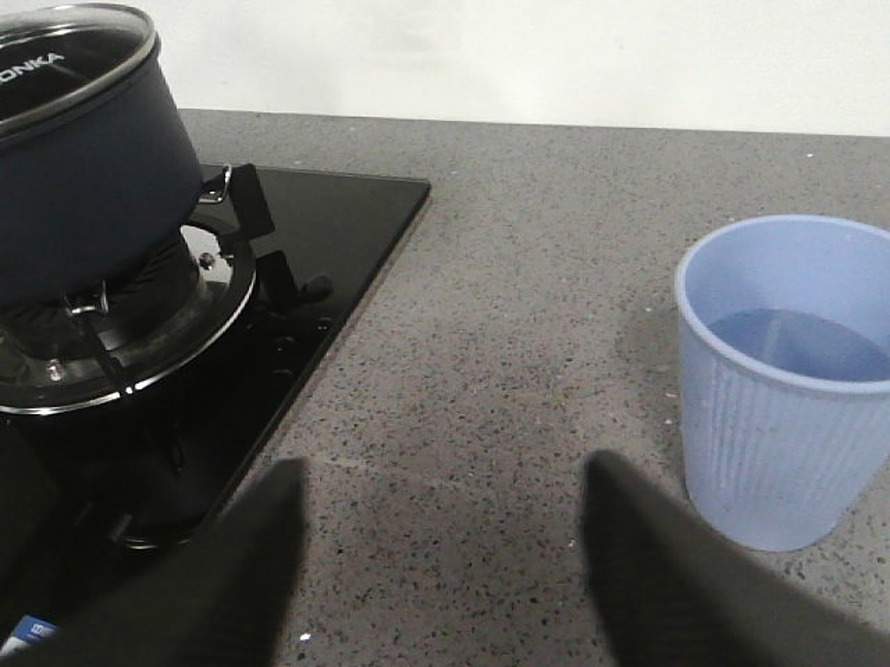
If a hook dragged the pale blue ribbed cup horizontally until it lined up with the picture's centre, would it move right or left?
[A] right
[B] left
B
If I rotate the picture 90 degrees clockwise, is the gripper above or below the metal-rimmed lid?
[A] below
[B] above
A
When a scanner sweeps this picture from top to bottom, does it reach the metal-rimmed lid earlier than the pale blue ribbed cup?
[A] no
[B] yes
B
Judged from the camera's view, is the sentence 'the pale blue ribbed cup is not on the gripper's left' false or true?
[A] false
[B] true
B
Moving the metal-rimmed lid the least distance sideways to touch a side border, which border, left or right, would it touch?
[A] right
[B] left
B
